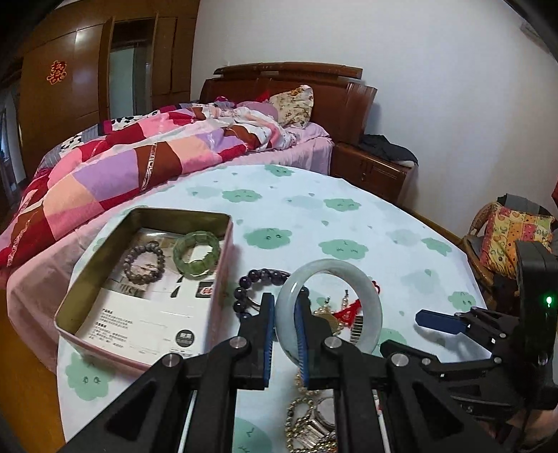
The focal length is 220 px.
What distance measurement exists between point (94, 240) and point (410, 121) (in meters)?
1.807

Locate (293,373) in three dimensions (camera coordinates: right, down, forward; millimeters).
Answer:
(12, 125, 158)

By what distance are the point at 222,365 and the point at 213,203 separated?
32.7 centimetres

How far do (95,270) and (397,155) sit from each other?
1567mm

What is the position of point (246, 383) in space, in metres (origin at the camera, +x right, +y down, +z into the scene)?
(-0.012, 0.054, 0.061)

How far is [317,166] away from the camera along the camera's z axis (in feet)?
4.448

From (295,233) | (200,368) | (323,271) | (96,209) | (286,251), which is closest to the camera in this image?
(200,368)

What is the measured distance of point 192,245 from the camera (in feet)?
0.905

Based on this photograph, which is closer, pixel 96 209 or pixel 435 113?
pixel 96 209

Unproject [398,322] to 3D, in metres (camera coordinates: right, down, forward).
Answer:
(0.133, 0.104, 0.200)

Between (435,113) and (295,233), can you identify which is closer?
(295,233)

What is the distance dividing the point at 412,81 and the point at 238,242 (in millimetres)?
1708

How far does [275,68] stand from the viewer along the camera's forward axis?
1.643m

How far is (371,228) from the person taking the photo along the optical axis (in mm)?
342

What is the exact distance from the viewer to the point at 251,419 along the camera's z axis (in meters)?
0.119

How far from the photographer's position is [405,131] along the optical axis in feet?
4.394

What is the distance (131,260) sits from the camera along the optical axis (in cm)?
23.1

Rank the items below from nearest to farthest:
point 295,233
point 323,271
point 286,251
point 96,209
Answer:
point 323,271 → point 286,251 → point 295,233 → point 96,209

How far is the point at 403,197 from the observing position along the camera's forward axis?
1355 mm

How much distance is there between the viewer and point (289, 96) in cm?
147.1

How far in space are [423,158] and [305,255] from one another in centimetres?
158.0

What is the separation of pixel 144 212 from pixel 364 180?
1.356 meters
